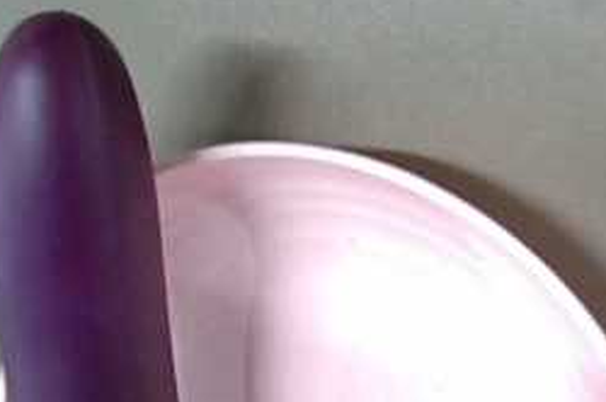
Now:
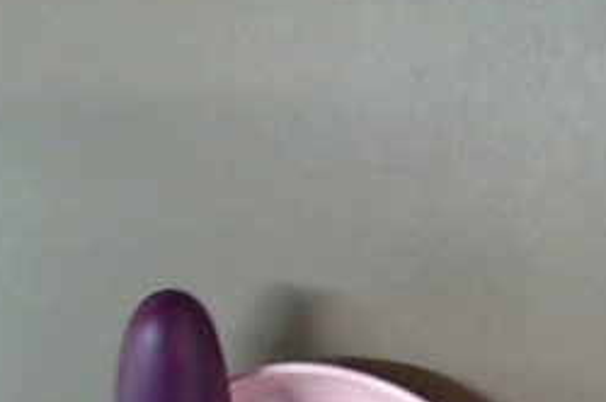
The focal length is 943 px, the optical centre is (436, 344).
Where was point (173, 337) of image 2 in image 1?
[63, 83]
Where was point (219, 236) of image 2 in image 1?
out of view
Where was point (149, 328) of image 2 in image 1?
[25, 70]
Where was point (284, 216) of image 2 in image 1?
out of view
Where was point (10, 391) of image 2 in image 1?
out of view
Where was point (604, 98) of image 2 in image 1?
out of view
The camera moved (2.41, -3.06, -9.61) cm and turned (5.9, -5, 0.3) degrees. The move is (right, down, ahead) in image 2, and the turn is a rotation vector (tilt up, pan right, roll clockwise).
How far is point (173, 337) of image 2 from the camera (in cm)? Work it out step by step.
Match in image 1: (63, 83)
Lens distortion: small
With the camera's turn undone = (63, 83) rotated by (-5.9, 5, -0.3) degrees = (161, 193)
Disparity in y = 193 - 337 = -144 px
Pixels from centre = 193 - 344 = -151 px
Depth = (focal length × move down - pixels from centre × move ahead) / disparity = (943 × (-3.06) - (-151) × (-9.61)) / (-144) = (-2885.58 - 1451.11) / (-144) = -4336.69 / (-144) = 30.1 cm
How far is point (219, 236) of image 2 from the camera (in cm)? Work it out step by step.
Match in image 1: out of view, so can't triangulate
Depth by eye ≈ 36.1 cm
